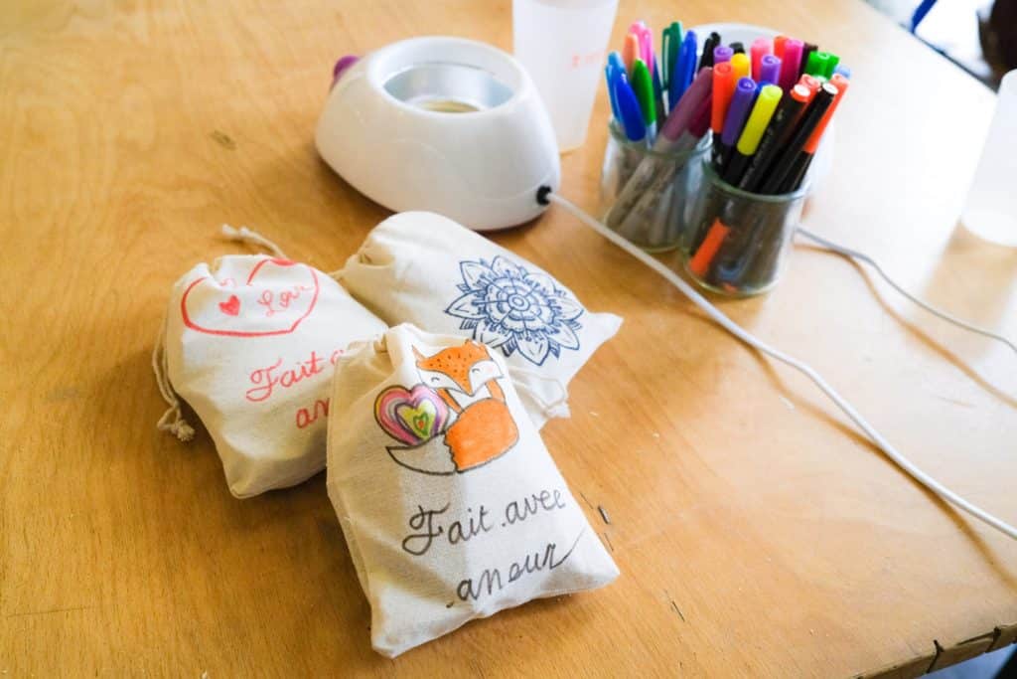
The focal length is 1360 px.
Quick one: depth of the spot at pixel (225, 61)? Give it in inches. 37.5 inches.
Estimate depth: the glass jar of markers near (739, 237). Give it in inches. 30.8 inches.
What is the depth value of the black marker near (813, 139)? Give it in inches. 28.5 inches.
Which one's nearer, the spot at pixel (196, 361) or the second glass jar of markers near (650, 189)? The spot at pixel (196, 361).
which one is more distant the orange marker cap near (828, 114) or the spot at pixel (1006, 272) The spot at pixel (1006, 272).
